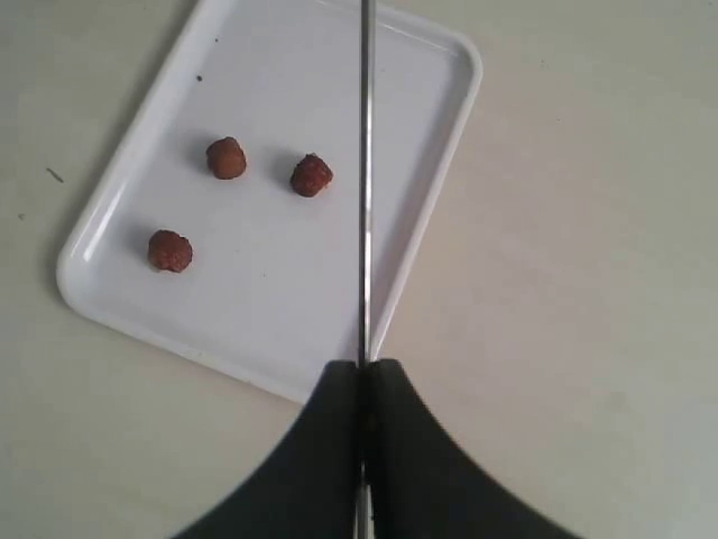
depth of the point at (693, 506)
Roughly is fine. It's roughly 0.31m from the lens.
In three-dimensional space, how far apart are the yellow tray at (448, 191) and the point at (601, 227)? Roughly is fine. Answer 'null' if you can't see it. null
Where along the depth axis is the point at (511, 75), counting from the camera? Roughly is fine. It's 0.38m away.
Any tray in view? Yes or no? Yes
